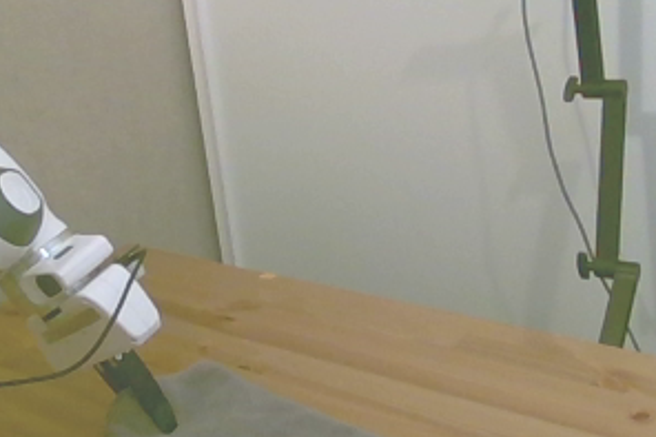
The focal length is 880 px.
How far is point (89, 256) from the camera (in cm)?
81.0
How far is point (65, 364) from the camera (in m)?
0.917
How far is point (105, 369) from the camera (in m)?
0.882
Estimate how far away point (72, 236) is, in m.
0.864
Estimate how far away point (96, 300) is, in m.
0.790
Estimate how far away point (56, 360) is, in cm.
92.6
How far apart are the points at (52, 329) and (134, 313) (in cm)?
14.5
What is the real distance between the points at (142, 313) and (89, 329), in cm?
7.0
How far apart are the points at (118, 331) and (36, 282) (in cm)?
9.1
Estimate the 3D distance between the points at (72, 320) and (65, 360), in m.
0.075
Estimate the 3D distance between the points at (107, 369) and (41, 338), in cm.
8.9
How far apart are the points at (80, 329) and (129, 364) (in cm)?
5.8
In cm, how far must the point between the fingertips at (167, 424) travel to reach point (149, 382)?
5.5
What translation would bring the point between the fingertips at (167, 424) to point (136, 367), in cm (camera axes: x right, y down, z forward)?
-2.7, -6.5, -2.8
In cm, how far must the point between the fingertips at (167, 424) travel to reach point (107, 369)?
8.2
